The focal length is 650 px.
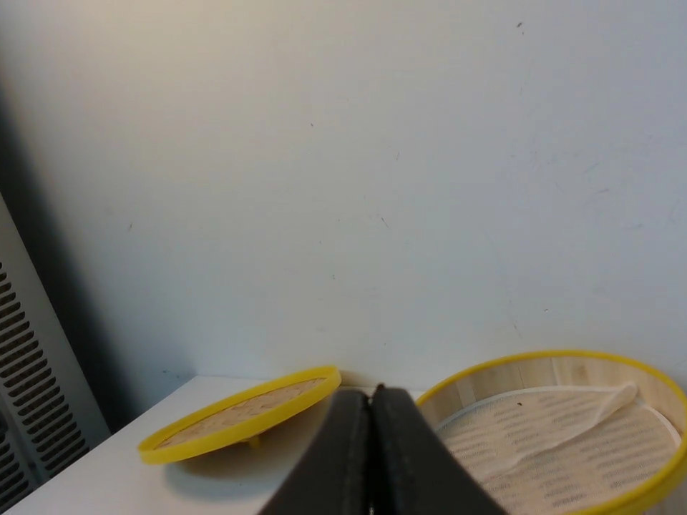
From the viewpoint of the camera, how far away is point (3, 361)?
108.4 centimetres

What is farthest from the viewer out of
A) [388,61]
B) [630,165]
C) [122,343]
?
[122,343]

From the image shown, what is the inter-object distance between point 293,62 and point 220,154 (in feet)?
0.59

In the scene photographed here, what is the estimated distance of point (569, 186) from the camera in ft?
2.02

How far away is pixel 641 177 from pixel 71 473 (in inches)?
32.56

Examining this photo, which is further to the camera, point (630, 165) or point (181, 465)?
point (181, 465)

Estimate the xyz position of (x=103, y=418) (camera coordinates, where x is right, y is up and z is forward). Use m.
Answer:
(-0.456, -0.307, 1.235)

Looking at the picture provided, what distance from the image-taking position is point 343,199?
771 millimetres

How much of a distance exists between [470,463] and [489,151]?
1.001 feet

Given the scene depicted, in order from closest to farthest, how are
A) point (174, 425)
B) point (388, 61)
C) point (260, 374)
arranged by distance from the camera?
1. point (388, 61)
2. point (174, 425)
3. point (260, 374)

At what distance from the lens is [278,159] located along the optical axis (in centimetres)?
80.0

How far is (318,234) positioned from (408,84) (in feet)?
0.76

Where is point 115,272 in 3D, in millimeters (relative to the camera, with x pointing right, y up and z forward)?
(-387, -25, 1107)

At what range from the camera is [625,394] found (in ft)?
2.06

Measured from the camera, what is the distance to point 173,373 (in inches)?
45.11

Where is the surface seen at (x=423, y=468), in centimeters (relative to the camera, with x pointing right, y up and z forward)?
(1.1, -2.8, 8.6)

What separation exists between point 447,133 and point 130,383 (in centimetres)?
85.8

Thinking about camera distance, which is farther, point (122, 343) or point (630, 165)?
point (122, 343)

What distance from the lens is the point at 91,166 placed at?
1018mm

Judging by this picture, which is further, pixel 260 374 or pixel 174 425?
pixel 260 374

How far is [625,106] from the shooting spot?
56.0 cm

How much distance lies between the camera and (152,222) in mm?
991

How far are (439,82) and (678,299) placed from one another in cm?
30.6
